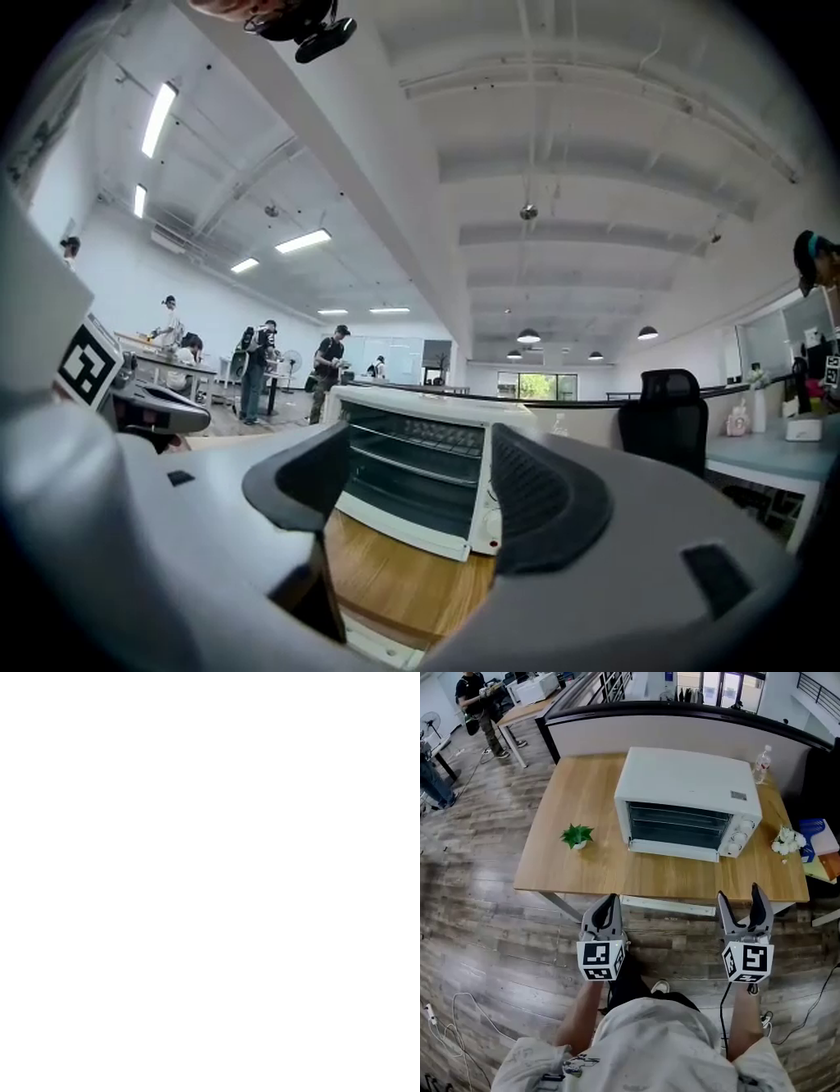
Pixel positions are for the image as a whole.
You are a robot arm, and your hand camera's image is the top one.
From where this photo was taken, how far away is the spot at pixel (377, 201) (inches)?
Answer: Maybe 44.9 inches.
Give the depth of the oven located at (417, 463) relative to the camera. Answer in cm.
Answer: Close to 32.6 centimetres.
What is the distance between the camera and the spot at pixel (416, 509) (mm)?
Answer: Maybe 309 millimetres.
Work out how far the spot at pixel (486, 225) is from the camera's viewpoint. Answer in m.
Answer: Estimated at 2.885 metres.
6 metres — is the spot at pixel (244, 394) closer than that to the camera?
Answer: Yes
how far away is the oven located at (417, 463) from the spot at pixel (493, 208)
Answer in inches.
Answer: Roughly 125.2 inches in a straight line.
